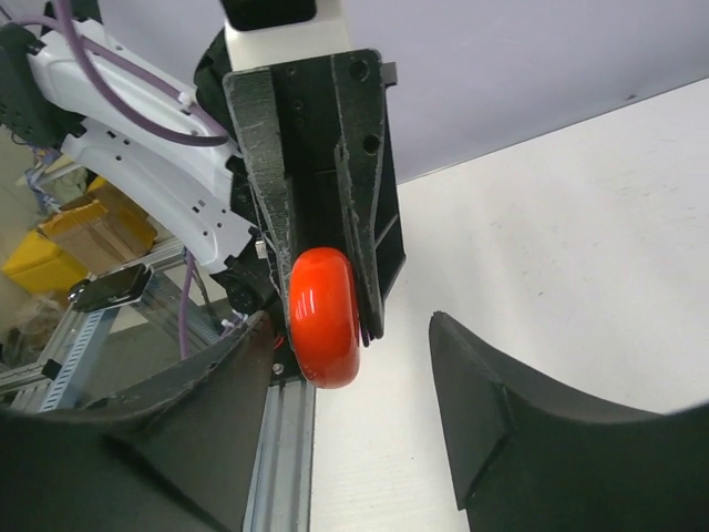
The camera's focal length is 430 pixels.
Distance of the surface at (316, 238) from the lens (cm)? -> That's 21.9 centimetres.
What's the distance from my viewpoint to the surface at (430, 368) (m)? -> Around 0.463 metres.
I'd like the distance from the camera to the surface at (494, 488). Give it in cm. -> Maybe 8.1 centimetres.
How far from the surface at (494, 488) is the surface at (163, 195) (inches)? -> 17.5 inches or so.
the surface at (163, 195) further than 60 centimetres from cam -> No
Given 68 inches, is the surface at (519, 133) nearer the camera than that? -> Yes
